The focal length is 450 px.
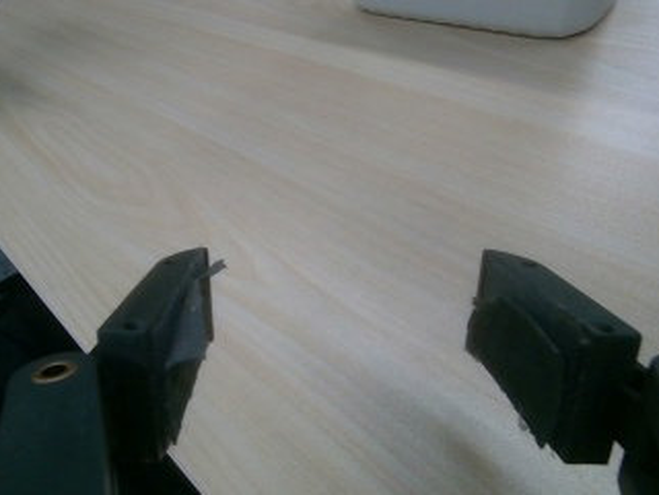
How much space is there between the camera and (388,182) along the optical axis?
19.4 cm

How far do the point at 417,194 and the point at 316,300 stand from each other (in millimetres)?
62

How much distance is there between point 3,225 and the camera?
0.715 feet

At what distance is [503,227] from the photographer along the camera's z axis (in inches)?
6.72

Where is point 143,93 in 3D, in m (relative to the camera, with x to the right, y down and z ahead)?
(-0.117, -0.096, 0.272)

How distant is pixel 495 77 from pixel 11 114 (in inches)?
11.92

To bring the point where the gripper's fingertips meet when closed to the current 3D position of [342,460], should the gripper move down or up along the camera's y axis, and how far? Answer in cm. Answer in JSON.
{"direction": "down", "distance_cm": 5.3}

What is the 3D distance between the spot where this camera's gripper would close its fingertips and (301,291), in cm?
5.6

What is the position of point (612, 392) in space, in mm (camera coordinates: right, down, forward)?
(42, 22, 69)

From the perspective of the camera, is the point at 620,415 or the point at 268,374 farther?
the point at 268,374

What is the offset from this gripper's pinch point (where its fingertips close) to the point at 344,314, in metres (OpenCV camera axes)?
(0.004, 0.015, 0.046)

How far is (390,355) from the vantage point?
0.147 meters

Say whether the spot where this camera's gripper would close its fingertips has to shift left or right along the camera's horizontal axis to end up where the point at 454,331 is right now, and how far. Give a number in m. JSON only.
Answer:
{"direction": "right", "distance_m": 0.039}

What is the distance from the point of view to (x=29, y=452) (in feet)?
0.161

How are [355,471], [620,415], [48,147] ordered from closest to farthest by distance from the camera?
1. [620,415]
2. [355,471]
3. [48,147]

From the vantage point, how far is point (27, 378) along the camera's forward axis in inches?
2.42

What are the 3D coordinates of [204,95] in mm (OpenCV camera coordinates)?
(-74, -89, 259)

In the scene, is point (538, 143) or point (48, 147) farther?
point (48, 147)

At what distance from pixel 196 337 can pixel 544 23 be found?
23.8cm

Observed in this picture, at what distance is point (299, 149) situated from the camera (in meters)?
0.216

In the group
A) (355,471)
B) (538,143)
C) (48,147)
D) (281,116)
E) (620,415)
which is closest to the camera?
(620,415)

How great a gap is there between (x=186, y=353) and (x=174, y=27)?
1.036ft

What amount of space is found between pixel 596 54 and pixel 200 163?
201 millimetres

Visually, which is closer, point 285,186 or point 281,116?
point 285,186

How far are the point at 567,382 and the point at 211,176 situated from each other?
18.1 cm

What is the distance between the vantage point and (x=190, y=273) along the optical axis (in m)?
0.086

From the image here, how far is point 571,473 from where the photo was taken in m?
0.114
